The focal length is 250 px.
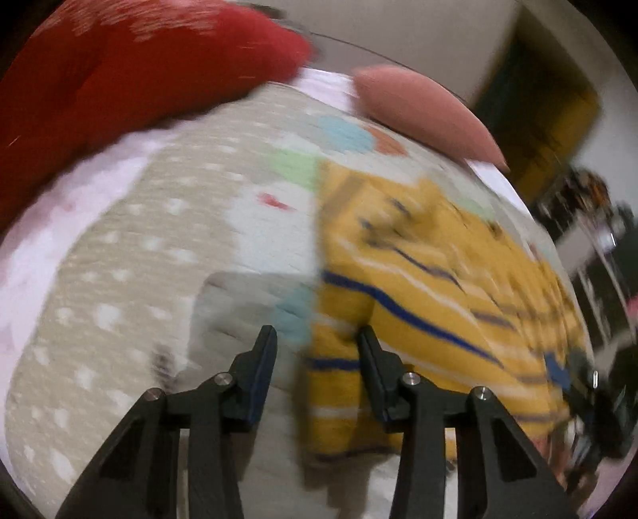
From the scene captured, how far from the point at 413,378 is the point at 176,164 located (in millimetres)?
237

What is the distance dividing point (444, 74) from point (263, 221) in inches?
85.28

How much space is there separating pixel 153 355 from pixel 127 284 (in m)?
0.049

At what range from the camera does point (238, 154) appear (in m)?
0.224

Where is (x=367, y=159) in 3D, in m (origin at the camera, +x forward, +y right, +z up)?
(0.312, 0.072, 0.151)

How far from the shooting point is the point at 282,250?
17.0 cm

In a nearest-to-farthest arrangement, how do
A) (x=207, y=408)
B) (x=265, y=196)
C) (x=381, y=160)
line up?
1. (x=207, y=408)
2. (x=265, y=196)
3. (x=381, y=160)

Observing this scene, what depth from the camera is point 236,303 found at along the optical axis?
0.136m

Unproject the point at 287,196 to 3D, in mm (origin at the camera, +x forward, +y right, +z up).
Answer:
(209, -25, 63)

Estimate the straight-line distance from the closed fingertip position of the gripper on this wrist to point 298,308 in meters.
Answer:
0.023

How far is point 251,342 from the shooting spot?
12.5cm

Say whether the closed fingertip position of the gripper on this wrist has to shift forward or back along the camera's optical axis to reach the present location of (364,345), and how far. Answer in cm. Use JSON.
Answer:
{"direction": "back", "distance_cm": 3.4}

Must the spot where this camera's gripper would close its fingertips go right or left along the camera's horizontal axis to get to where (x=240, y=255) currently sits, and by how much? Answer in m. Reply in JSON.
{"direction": "left", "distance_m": 0.049}

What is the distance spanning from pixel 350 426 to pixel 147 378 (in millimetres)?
98

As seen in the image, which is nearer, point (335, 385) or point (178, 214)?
point (335, 385)

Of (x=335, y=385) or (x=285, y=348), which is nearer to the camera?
(x=335, y=385)

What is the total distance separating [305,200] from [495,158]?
54.0cm

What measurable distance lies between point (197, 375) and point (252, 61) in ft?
1.380

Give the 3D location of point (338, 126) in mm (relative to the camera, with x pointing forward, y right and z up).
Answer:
(346, 37, 227)

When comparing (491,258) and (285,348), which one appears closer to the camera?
(285,348)

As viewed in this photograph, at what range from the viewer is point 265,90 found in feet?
1.181

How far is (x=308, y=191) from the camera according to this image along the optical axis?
223 mm

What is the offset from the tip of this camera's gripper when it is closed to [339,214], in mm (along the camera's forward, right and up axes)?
(44, 18, 73)

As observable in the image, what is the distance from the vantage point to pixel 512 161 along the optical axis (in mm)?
1930

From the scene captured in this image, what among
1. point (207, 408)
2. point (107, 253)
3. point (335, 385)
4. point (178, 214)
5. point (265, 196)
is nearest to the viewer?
point (207, 408)

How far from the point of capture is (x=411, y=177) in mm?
325

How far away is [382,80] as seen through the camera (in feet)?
1.253
